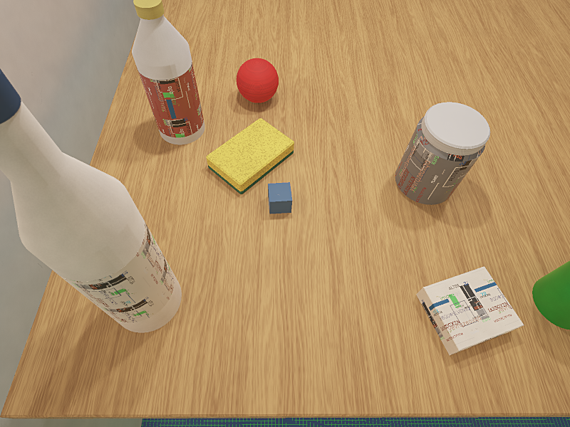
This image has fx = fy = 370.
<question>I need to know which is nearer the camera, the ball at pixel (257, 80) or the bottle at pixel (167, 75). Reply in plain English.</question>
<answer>The bottle is closer to the camera.</answer>
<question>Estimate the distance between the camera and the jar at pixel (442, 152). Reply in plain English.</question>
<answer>It's about 42.5 cm away.</answer>
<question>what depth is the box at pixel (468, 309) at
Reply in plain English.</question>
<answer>That's 40.3 cm.</answer>
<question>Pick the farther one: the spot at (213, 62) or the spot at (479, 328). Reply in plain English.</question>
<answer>Farther: the spot at (213, 62)</answer>
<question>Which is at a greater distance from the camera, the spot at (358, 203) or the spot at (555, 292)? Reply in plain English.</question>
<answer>It would be the spot at (358, 203).</answer>
